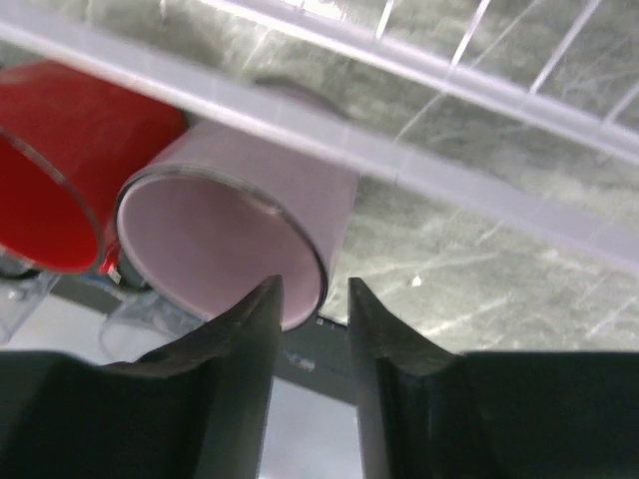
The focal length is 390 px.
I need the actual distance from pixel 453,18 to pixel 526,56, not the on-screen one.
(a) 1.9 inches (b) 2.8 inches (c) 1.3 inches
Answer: (c) 1.3 inches
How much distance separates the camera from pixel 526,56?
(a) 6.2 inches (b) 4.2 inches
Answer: (a) 6.2 inches
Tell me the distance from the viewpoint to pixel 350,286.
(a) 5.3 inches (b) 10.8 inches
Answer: (a) 5.3 inches
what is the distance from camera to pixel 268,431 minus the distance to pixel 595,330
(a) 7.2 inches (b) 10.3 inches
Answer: (b) 10.3 inches
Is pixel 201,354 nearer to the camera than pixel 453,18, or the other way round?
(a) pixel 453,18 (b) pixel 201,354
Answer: (b) pixel 201,354
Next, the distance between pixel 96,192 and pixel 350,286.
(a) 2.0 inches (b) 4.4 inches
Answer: (b) 4.4 inches
